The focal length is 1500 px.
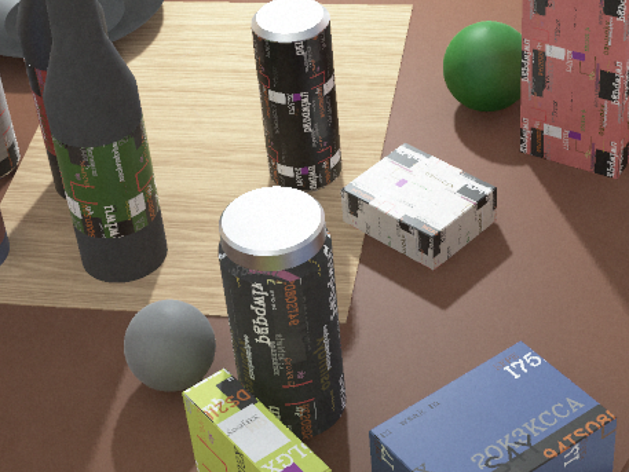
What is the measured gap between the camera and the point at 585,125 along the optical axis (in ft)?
3.41

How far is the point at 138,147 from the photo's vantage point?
955mm

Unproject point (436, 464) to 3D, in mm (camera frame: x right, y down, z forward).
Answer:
(66, 123, 808)

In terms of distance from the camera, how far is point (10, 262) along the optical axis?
1035 millimetres

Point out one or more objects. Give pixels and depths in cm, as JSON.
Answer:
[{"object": "box", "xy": [419, 205], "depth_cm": 100.1}, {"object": "bottle", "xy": [98, 131], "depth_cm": 92.8}]

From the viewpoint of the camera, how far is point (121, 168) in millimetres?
952

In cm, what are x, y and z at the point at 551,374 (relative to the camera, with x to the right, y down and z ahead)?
(13.4, 7.9, 85.2)

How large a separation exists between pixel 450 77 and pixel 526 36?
0.09 metres

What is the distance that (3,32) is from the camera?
1256mm

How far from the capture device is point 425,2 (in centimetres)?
125.1

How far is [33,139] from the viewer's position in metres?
1.14

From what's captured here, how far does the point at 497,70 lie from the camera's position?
3.546 ft
